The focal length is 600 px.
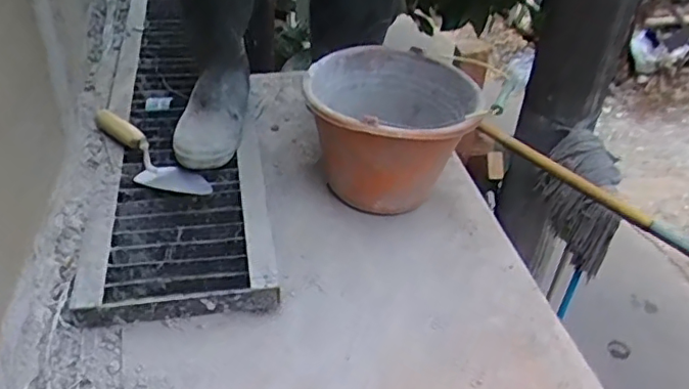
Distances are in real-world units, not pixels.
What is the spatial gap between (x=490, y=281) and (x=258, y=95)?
25.15 inches

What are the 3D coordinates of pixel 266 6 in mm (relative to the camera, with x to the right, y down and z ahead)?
(-216, -517, 1663)

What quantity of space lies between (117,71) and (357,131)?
0.63 m

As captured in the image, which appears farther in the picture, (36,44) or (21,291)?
(36,44)

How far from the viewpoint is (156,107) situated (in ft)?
3.81

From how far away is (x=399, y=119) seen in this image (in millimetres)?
1156

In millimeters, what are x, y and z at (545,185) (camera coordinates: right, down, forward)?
(612, -26, 1837)

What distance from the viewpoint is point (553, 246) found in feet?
7.07

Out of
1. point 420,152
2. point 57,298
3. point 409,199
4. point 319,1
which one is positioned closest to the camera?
point 57,298

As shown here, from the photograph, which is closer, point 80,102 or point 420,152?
point 420,152

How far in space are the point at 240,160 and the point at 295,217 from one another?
14.7 cm

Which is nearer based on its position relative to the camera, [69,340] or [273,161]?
[69,340]

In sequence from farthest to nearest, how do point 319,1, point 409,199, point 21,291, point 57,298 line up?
point 319,1, point 409,199, point 57,298, point 21,291

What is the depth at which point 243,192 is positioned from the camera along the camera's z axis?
3.162 feet

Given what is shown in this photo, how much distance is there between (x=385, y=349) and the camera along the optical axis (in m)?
0.82

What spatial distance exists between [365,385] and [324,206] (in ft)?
1.09

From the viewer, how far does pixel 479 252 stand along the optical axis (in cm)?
97.2

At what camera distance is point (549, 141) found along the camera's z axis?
6.189 feet

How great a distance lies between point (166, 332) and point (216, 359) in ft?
0.28

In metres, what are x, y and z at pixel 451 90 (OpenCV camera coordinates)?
(0.182, -0.177, 1.027)

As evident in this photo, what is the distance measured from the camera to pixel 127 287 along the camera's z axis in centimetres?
82.7

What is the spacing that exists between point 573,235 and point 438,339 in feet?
3.85

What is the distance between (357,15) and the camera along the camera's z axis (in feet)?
3.75
